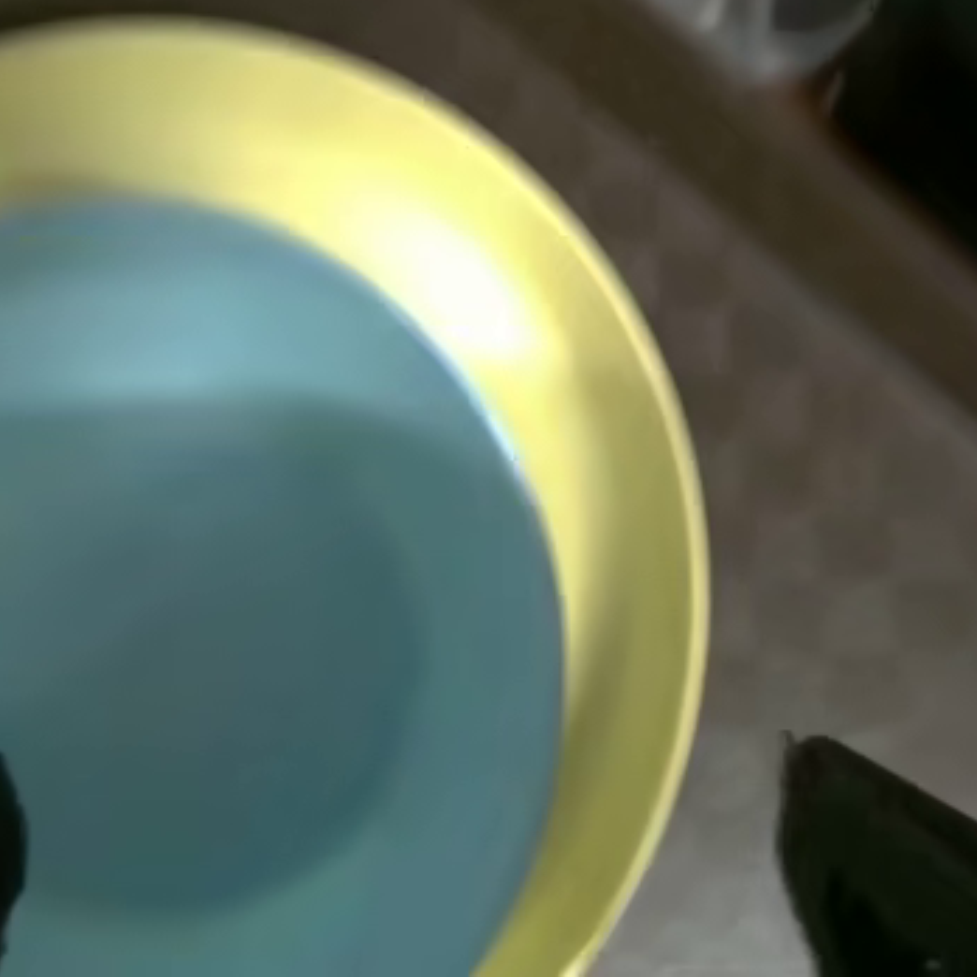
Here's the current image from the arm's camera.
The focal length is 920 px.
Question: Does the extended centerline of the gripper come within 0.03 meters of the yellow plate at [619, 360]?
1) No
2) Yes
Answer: 1

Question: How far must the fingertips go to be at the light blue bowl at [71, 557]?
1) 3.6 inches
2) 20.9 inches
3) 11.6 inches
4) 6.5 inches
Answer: 1

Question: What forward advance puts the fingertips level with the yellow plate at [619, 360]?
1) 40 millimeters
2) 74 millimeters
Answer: 2

